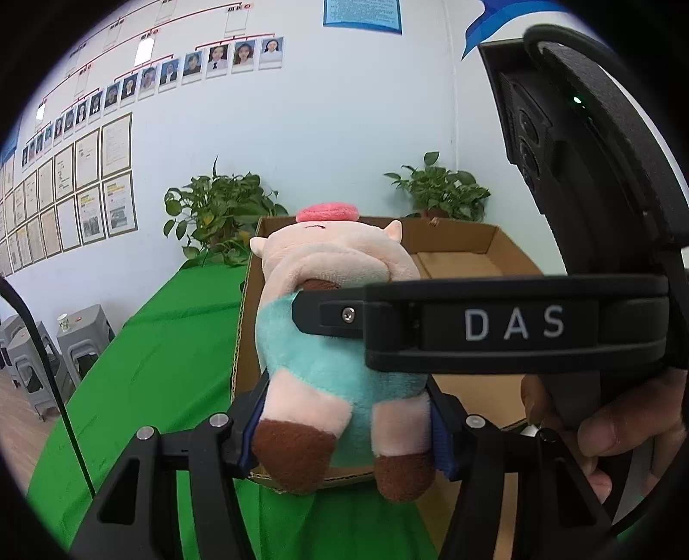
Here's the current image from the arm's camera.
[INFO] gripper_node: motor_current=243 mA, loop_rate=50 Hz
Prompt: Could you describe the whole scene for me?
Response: A hand-held gripper marked DAS is grasping a soft toy near a cardboard box on a green-covered surface, with a person's hand visible at the right. Two leafy plants stand behind the box, and grey stools sit on the floor to the left. The pale wall carries rows of portrait photos and framed documents.

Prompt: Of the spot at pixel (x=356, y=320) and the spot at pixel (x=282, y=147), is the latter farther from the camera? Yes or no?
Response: yes

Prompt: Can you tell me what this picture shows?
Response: A black gripper holds a plush toy in a turquoise outfit in front of a cardboard box on a green-covered table.

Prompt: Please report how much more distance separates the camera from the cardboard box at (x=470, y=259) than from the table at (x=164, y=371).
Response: 11.5 cm

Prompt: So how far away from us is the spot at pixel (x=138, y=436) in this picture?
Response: 5.7 cm

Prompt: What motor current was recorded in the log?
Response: The recorded motor current was 243 mA.

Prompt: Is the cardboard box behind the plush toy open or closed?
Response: Open at the top

